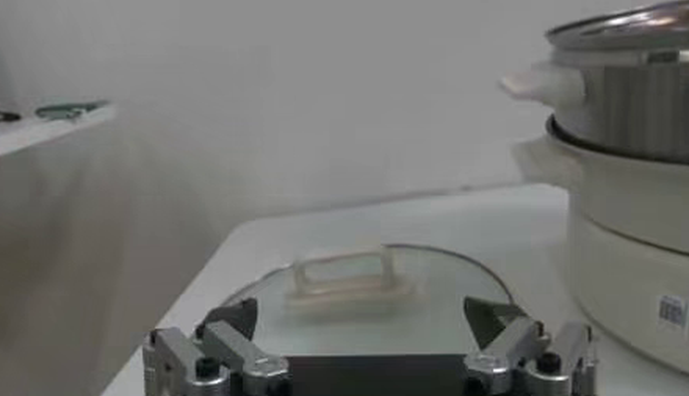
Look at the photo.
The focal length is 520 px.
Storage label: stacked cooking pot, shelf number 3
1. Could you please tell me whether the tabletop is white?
Yes, it is.
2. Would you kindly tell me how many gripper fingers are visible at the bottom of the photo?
There are two gripper fingers visible.
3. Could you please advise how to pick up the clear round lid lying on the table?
Gently, by its handle.
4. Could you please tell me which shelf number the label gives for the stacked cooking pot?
The label gives shelf number 3.
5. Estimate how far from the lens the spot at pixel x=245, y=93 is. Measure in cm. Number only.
73.3
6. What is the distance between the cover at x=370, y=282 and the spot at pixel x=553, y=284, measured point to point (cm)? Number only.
16.6
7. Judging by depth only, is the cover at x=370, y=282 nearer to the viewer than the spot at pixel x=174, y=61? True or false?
true
